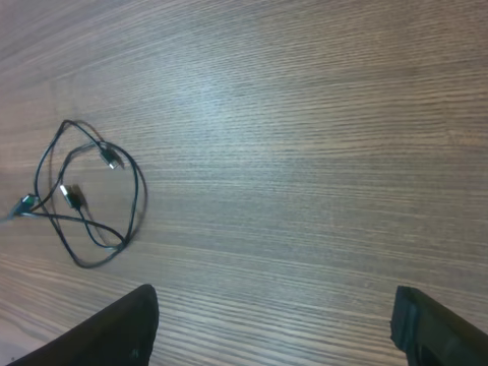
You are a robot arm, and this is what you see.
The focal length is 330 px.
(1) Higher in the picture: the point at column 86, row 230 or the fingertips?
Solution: the point at column 86, row 230
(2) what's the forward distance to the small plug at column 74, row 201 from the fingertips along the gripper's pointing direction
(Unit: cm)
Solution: 26.0 centimetres
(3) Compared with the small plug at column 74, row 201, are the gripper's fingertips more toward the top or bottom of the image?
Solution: bottom
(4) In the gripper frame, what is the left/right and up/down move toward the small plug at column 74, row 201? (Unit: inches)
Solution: left 9.4 inches, down 4.2 inches
